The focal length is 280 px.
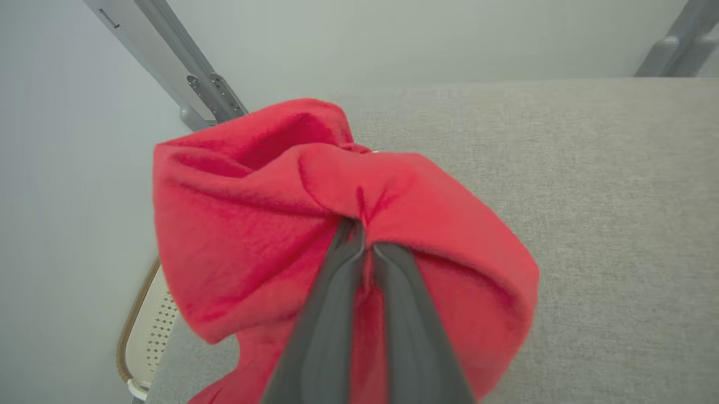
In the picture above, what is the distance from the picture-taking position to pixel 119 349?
0.44 m

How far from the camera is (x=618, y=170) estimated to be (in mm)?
204

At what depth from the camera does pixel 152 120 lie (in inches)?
20.86

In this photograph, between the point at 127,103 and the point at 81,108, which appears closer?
the point at 81,108

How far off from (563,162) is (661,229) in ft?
0.25

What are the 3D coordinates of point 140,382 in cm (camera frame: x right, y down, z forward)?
(-33.7, 29.5, 40.7)

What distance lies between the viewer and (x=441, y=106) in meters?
0.28

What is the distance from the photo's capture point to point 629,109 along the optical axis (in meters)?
0.23

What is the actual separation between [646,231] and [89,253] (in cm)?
66.3

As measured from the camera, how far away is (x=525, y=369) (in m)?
0.15

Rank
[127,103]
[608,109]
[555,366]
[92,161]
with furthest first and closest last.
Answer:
[127,103] → [92,161] → [608,109] → [555,366]

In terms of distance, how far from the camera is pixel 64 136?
384 millimetres

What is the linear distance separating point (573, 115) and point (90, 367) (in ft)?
2.35

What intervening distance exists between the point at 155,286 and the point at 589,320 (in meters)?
0.63

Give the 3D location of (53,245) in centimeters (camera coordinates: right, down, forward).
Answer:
(-43.0, 7.4, 36.6)

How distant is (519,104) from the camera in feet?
0.87

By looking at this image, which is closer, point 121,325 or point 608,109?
point 608,109
